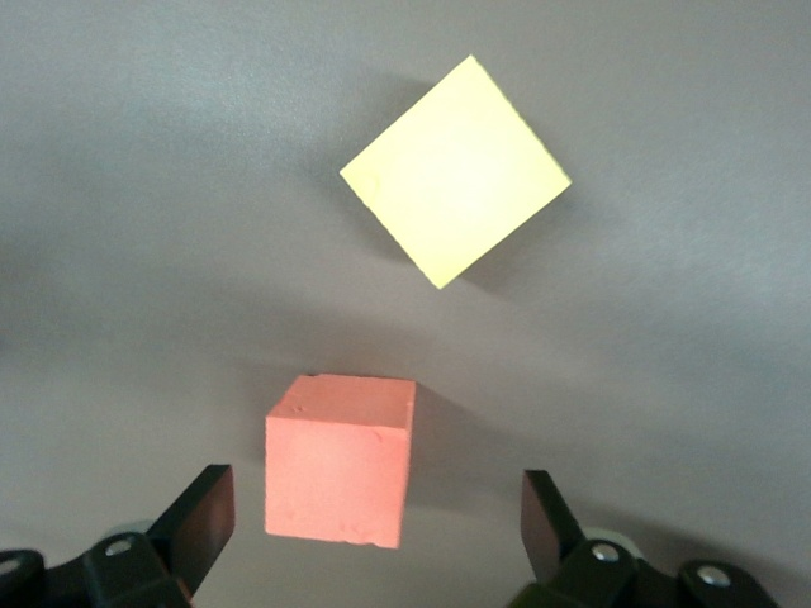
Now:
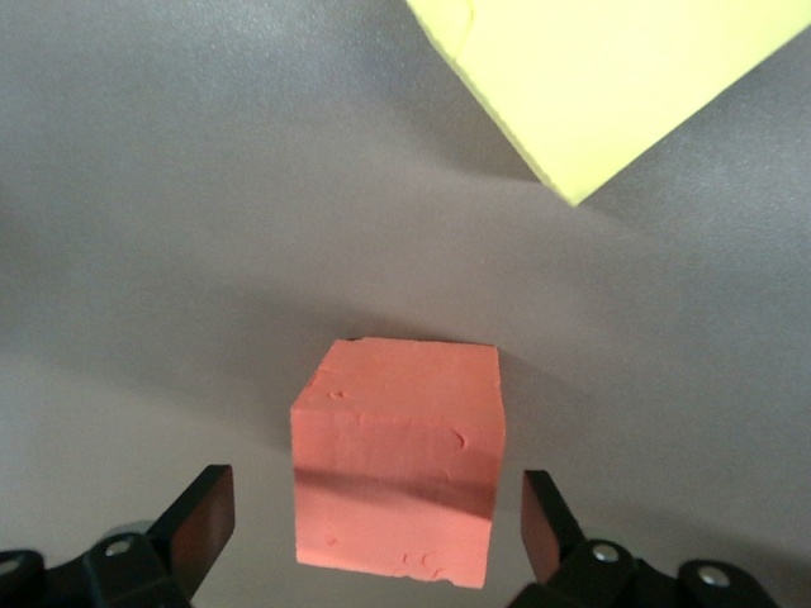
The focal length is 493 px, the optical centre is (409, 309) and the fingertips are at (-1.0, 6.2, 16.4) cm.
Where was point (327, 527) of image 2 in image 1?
[288, 504]
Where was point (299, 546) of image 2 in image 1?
[268, 520]
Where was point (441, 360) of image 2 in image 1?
[374, 389]
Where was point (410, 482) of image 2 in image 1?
[345, 469]
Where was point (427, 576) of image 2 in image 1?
[358, 540]
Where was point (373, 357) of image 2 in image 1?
[325, 386]
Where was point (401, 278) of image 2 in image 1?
[346, 331]
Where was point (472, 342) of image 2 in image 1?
[397, 378]
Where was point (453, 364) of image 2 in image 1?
[382, 391]
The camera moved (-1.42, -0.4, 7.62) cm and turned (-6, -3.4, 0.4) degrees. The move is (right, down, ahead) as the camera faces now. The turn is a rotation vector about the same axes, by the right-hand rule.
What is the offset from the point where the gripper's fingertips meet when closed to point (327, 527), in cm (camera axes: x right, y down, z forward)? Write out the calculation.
Same point in image 1: (288, 504)
Lens distortion: small
With the camera's turn undone = (288, 504) rotated by (6, 3.4, -0.4) degrees = (323, 445)
Disparity in y = 445 - 527 = -82 px
Pixels from centre = 445 - 309 = 136 px
Depth = (focal length · move down - pixels from centre · move ahead) / disparity = (493 · (-0.4) - 136 · 7.62) / (-82) = (-197.2 - 1036.32) / (-82) = -1233.52 / (-82) = 15.0 cm
Right of the camera = (x - centre x) · depth / focal length = (327 - 409) · 15.0 / 493 = -2.5 cm
Down from the camera = (y - centre y) · depth / focal length = (527 - 309) · 15.0 / 493 = 6.6 cm
Offset = (right, down, depth) - fingertips = (-2.5, 6.6, 15.0) - (-1.0, 6.2, 16.4) = (-1.5, 0.4, -1.4) cm
Would closing now pinch that exact spot? yes
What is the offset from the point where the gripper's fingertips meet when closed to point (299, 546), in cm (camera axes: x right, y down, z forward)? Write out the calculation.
Same point in image 1: (268, 520)
Lens distortion: small
With the camera's turn undone = (268, 520) rotated by (6, 3.4, -0.4) degrees = (305, 460)
Disparity in y = 460 - 546 = -86 px
Pixels from centre = 460 - 309 = 151 px
Depth = (focal length · move down - pixels from centre · move ahead) / disparity = (493 · (-0.4) - 151 · 7.62) / (-86) = (-197.2 - 1150.62) / (-86) = -1347.82 / (-86) = 15.7 cm
Right of the camera = (x - centre x) · depth / focal length = (299 - 409) · 15.7 / 493 = -3.5 cm
Down from the camera = (y - centre y) · depth / focal length = (546 - 309) · 15.7 / 493 = 7.5 cm
Offset = (right, down, depth) - fingertips = (-3.5, 7.5, 15.7) - (-1.0, 6.2, 16.4) = (-2.5, 1.3, -0.7) cm
Would closing now pinch that exact spot? maybe
